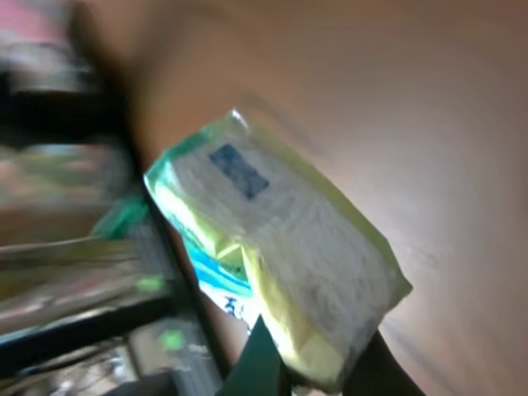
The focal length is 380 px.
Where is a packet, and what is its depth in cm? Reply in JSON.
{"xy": [283, 251], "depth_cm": 7.5}
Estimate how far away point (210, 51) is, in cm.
32.8
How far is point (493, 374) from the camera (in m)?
0.20
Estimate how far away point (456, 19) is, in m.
0.20
